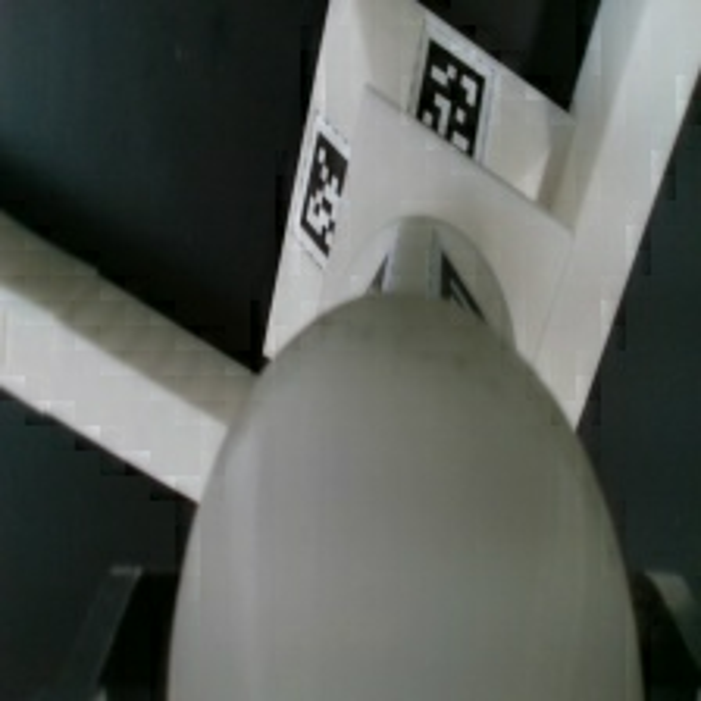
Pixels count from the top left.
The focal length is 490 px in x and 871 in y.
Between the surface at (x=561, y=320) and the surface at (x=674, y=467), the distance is 0.086 meters.
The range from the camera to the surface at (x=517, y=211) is 0.120 meters.
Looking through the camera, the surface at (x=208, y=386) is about 0.177 meters away.
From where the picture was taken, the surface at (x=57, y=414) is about 0.170 meters away.
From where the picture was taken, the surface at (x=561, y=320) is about 0.159 meters away.
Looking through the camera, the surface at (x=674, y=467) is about 0.204 meters away.
